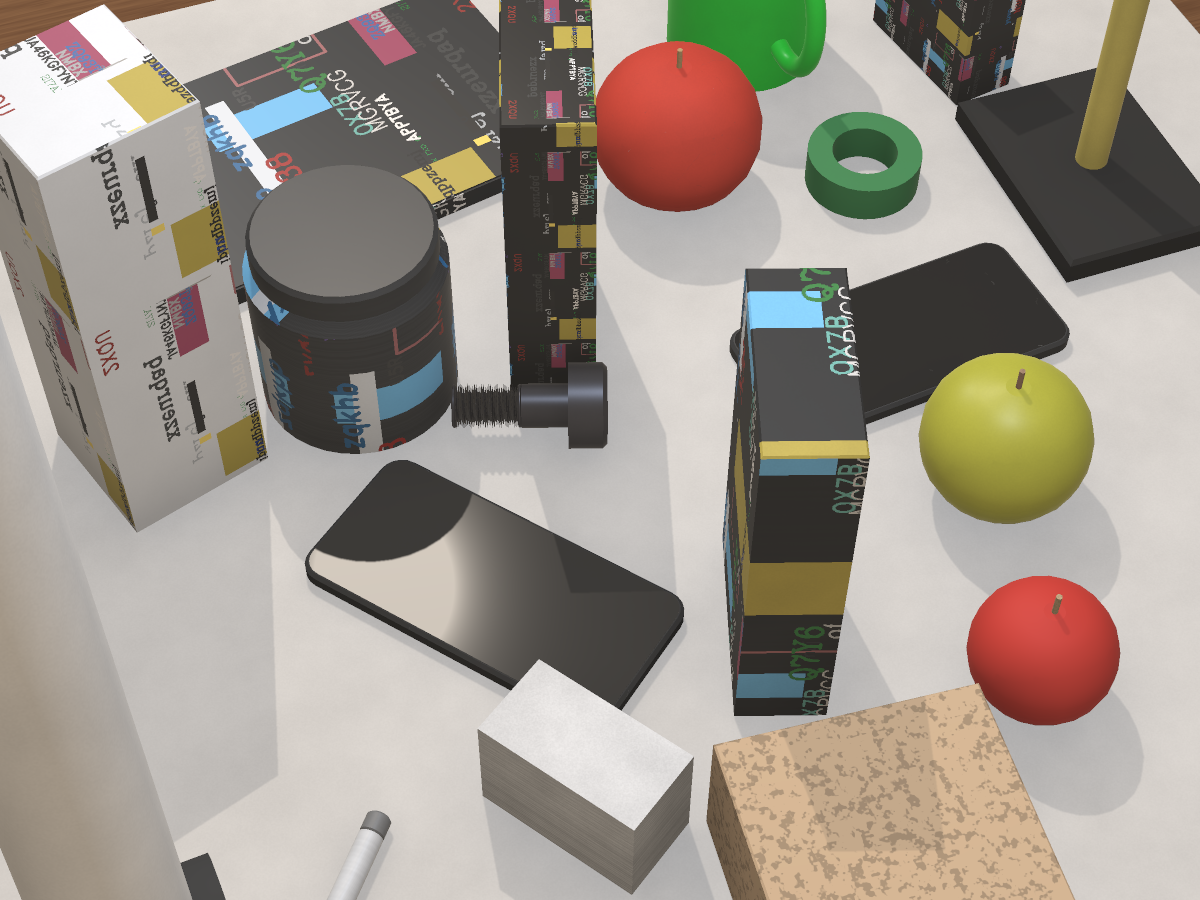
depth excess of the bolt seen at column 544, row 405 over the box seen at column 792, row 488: 185 millimeters
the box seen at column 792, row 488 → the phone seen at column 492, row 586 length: 190 millimeters
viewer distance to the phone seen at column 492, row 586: 878 millimeters
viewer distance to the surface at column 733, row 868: 784 millimeters
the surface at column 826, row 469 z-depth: 723 millimeters
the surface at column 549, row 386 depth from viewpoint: 921 millimeters
